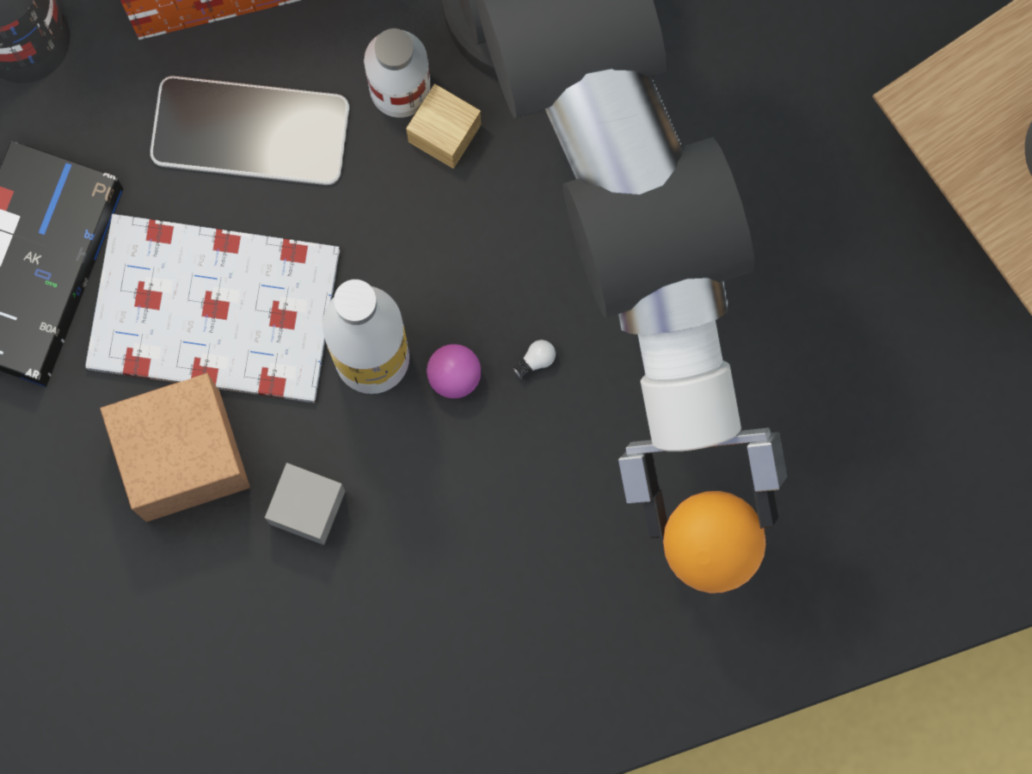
distance between the book at (212, 308) and the phone at (249, 130): 0.15 metres.
measured depth of the block at (304, 504): 2.14 metres.
depth at pixel (973, 8): 2.25 metres.
depth to pixel (327, 365): 2.20 metres.
the box at (46, 252) depth (from camera): 2.18 metres.
